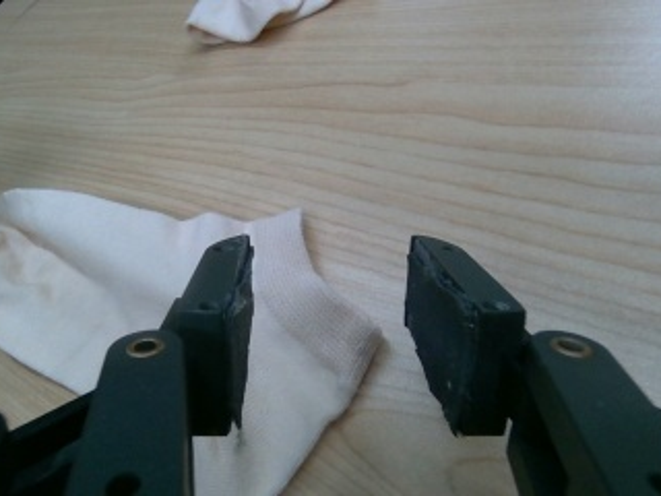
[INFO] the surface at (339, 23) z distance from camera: 220 millimetres.
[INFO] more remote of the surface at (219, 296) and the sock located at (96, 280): The sock located at (96, 280).
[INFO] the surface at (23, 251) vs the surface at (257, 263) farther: The surface at (23, 251).
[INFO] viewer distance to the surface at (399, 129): 172 millimetres.
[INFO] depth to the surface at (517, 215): 139 millimetres.
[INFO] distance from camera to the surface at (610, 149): 141 millimetres.
